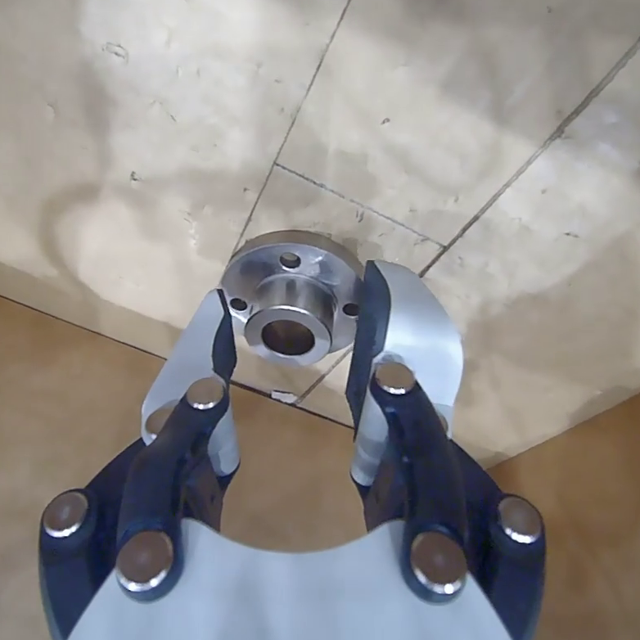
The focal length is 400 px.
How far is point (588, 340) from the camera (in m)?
0.148
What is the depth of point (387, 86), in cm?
10.0
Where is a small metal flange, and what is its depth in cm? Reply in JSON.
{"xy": [291, 287], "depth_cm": 13.4}
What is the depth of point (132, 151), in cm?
12.0
